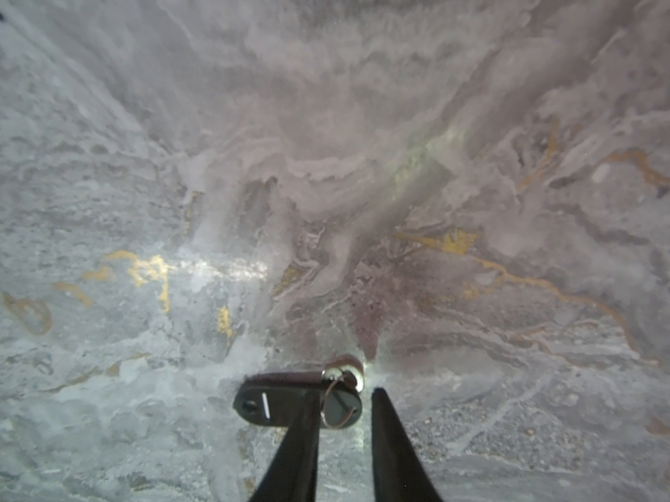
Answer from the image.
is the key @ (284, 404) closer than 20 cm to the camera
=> yes
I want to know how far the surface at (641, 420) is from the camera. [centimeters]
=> About 11.7 cm from the camera.
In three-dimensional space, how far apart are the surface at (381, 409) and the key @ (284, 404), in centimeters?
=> About 4.4 cm.
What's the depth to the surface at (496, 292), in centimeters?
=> The camera is 9.4 cm from the surface at (496, 292).
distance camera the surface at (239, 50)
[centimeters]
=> The camera is 6.9 cm from the surface at (239, 50).
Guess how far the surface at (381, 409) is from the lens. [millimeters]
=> 82 mm or so.
